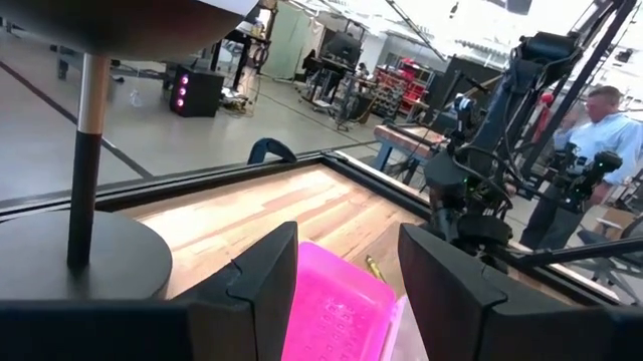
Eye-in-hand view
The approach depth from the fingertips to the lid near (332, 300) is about 22.1 centimeters.
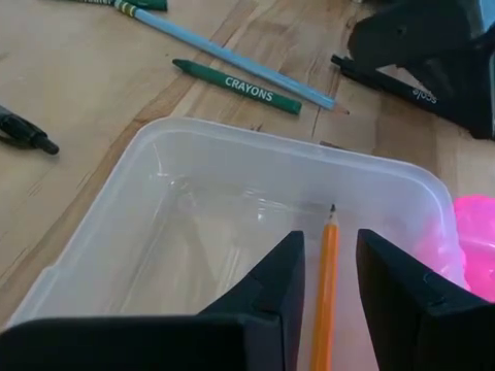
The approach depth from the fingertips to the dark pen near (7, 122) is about 6.3 centimeters.
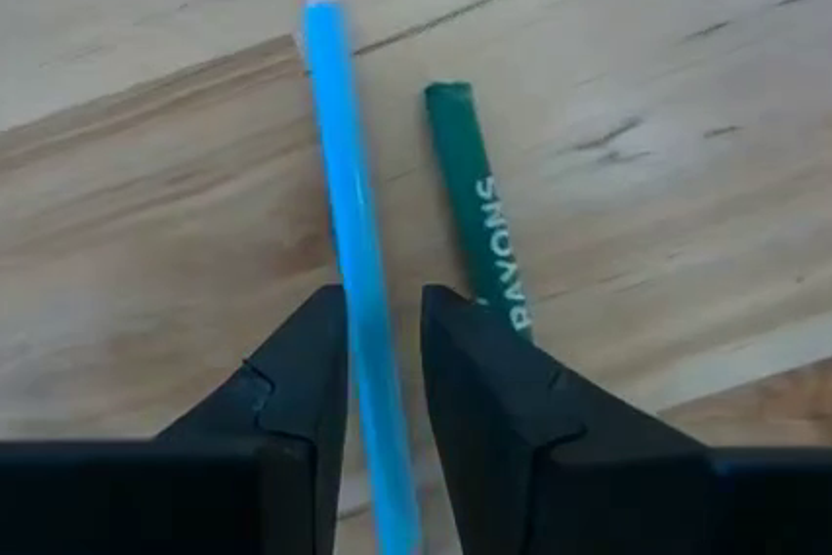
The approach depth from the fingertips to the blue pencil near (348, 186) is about 1.9 centimeters.
